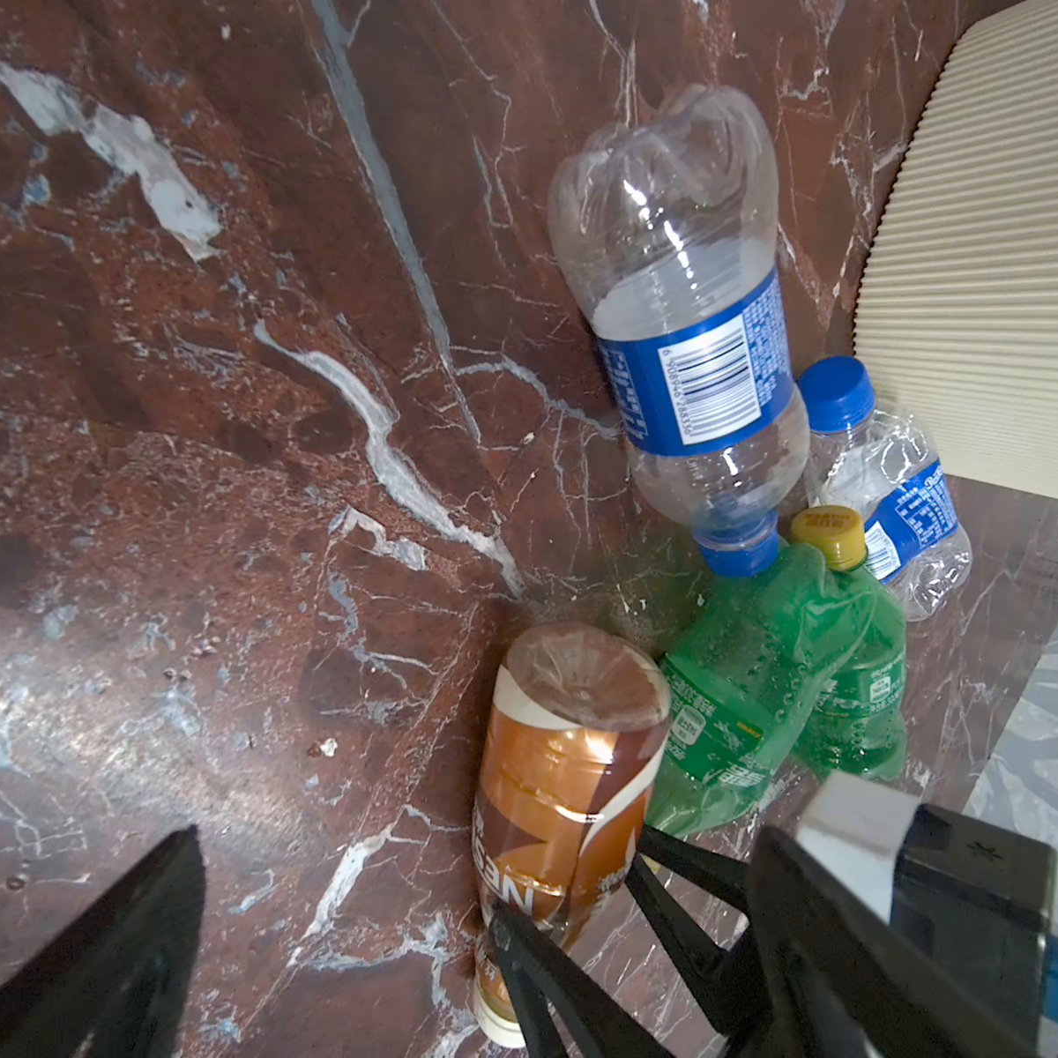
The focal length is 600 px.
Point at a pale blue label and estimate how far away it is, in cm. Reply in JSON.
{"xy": [704, 383], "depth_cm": 18.0}
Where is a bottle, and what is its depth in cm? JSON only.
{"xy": [663, 204], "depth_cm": 15.6}
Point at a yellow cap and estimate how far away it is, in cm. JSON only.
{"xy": [827, 526], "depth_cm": 27.6}
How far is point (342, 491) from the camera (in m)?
0.178
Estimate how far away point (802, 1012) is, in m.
0.081
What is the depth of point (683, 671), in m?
0.256
